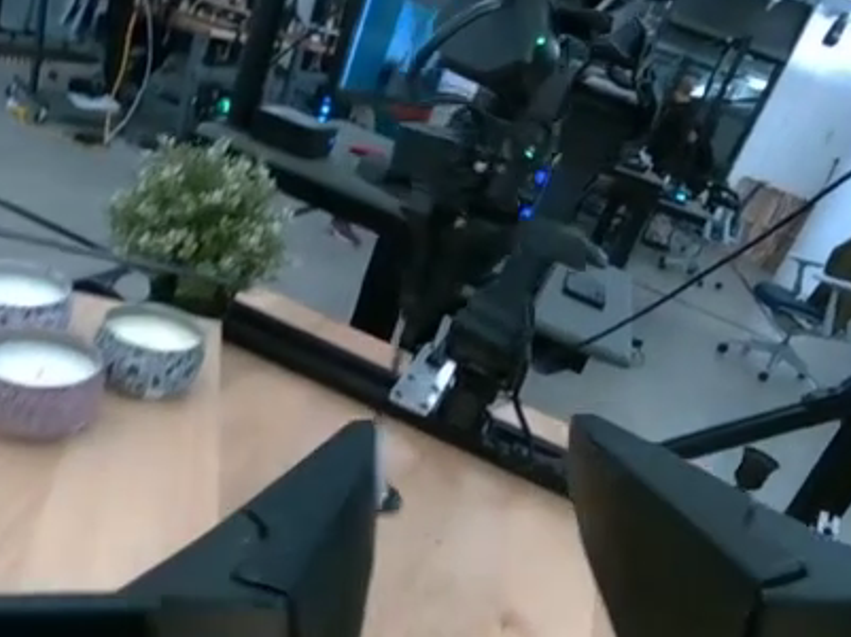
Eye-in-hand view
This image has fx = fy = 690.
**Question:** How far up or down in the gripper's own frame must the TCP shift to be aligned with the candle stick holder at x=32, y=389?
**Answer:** down: 82 millimetres

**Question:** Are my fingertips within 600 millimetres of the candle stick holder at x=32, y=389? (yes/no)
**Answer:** yes

